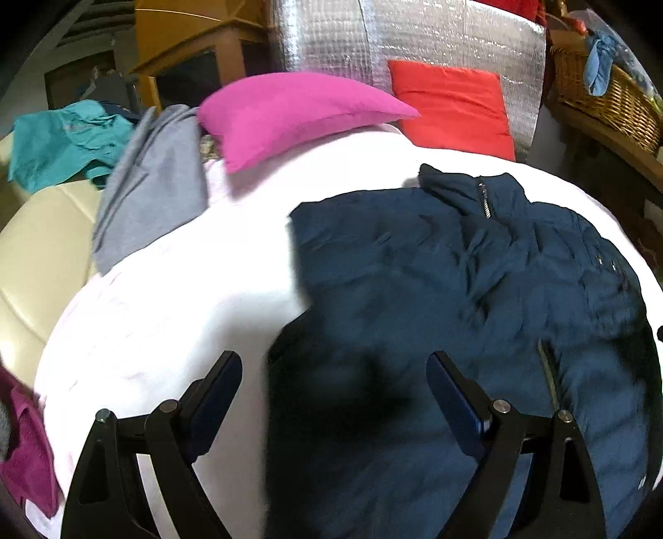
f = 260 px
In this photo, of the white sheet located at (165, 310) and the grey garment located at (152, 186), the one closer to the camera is the white sheet.
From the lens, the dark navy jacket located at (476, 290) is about 7 in away.
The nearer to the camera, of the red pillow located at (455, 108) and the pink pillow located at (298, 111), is the pink pillow.
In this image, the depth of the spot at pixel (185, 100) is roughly 24 in.
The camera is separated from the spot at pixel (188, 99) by 24 in.
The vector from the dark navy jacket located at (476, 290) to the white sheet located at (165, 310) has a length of 13 in.
